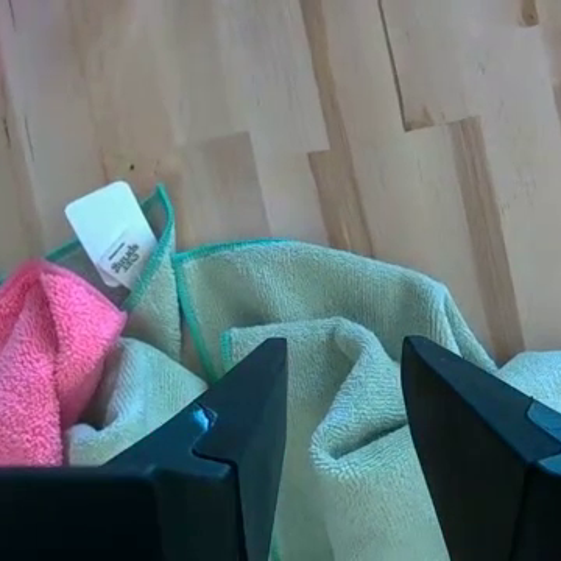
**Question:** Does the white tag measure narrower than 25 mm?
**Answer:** No

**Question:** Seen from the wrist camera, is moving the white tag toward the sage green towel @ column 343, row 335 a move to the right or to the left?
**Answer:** Right

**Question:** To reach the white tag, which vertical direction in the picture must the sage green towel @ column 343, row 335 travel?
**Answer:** Up

